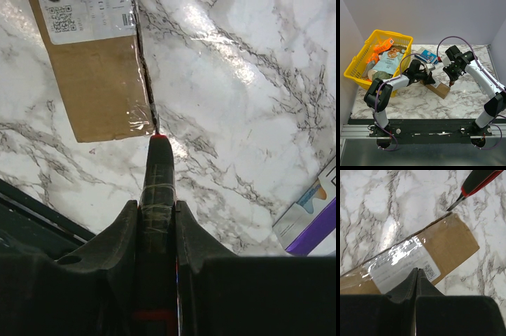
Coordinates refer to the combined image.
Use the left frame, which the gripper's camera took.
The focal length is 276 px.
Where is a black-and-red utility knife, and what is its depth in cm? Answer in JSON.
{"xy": [158, 168], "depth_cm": 15.6}
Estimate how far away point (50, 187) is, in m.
0.356
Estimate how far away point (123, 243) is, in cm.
8.7
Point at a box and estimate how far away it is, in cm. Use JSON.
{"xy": [103, 84], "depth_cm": 21.9}
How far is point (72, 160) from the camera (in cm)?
33.8
